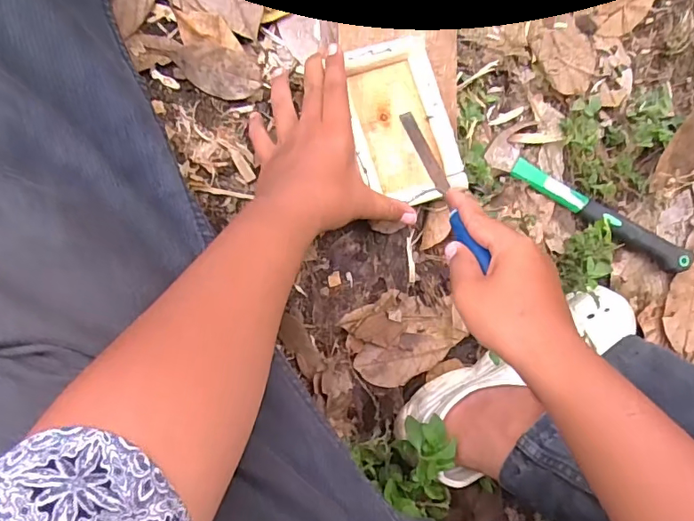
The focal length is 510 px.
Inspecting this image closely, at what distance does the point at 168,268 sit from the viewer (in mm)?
341

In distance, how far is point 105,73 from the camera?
378 millimetres

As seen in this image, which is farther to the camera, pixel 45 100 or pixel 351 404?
pixel 351 404

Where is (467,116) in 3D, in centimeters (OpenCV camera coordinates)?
(12.4, -14.7, 51.0)

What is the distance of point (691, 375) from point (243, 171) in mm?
441

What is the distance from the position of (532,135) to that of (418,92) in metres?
0.144

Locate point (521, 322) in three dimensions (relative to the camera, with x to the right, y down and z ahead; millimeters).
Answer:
(109, 39, 308)

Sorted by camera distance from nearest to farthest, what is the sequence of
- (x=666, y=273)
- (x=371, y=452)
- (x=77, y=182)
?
(x=77, y=182), (x=371, y=452), (x=666, y=273)

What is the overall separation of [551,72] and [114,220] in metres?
0.438

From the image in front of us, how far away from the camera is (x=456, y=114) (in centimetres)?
49.2

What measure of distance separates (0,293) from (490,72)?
0.460 meters

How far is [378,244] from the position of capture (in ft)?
1.714

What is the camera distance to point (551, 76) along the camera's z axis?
511mm

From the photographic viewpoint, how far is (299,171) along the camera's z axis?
15.38 inches

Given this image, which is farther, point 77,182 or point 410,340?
point 410,340

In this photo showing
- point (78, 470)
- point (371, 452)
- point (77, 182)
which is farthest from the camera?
point (371, 452)

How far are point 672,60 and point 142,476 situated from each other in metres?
0.635

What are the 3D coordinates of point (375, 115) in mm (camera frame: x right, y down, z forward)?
(28, -138, 478)

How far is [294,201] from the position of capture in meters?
0.365

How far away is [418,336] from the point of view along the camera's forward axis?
20.97 inches

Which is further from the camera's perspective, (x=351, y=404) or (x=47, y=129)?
(x=351, y=404)

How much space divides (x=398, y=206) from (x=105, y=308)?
0.251 metres

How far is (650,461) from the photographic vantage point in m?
0.237
